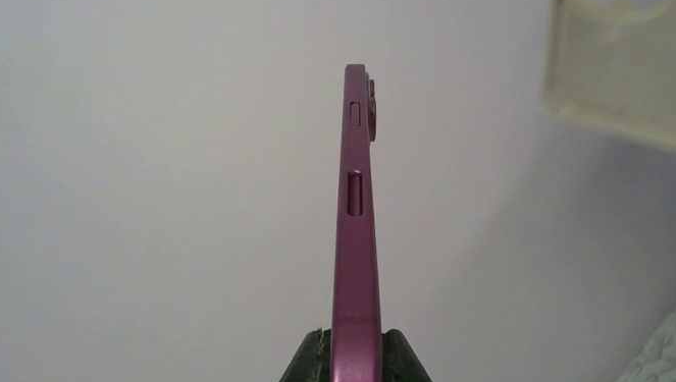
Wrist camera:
Question: What depth would a depth sensor at the camera report for the spot at (x=434, y=123)?
A. 87mm B. 874mm C. 405mm D. 187mm
Answer: C.

Question: What distance separates the spot at (x=394, y=85) from the camera?
A. 126mm B. 71mm C. 225mm D. 401mm
Answer: D.

Question: What's the distance from my viewpoint to the spot at (x=591, y=333)?
A. 430mm B. 640mm
Answer: A.

Question: From the spot at (x=434, y=123), how far is the spot at (x=591, y=333)?
A. 161mm B. 263mm
Answer: B.

Question: What's the range from the camera to the spot at (x=230, y=272)?
A. 432mm B. 792mm
Answer: A.

Question: How far back from the lens is the spot at (x=439, y=32)?
A. 182mm B. 393mm
Answer: B.

